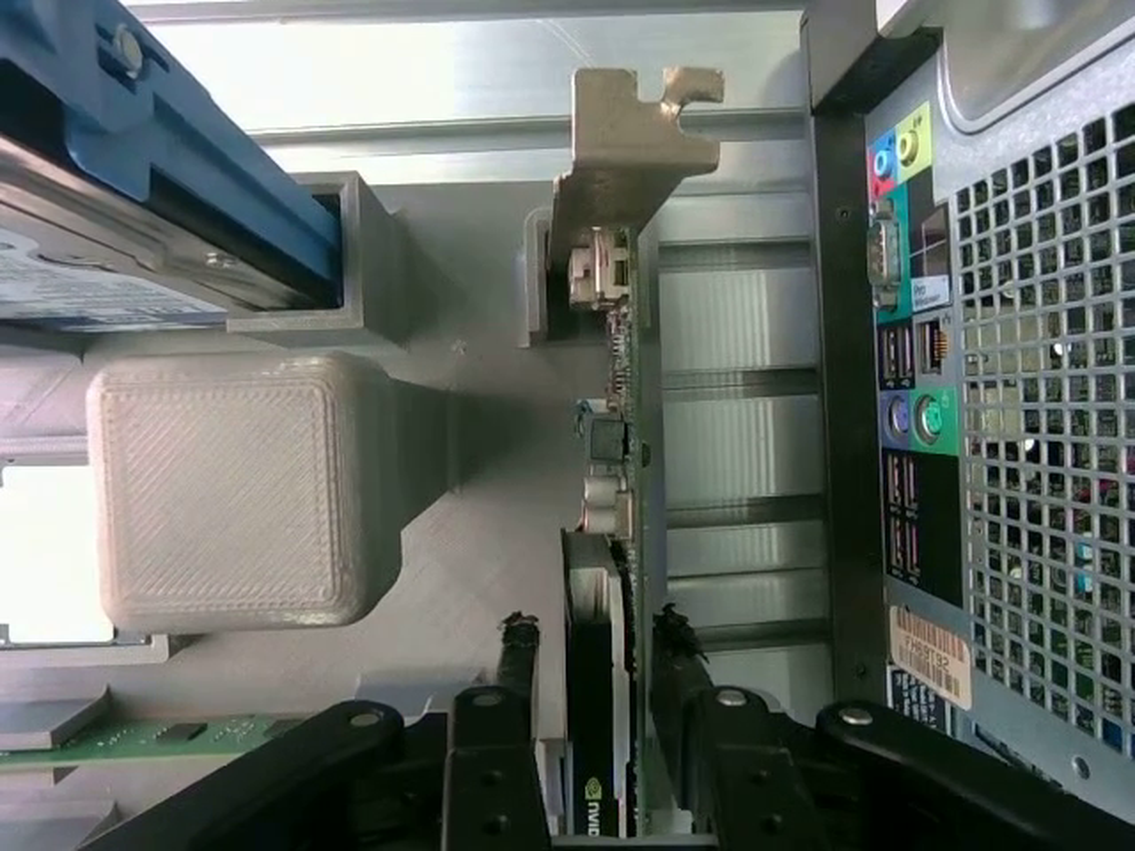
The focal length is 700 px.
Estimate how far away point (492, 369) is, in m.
0.21
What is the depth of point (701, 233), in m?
0.21
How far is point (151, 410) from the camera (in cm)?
6.8
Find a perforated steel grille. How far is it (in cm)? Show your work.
Pixel: (1047, 229)
Endpoints: (1044, 148), (1044, 706)
Size in the image = 706 - 148 = 558 px
True size ≈ 11.1 cm
Distance = focal length · true size / size in the image = 700 · 11.1 / 558 = 13.9 cm
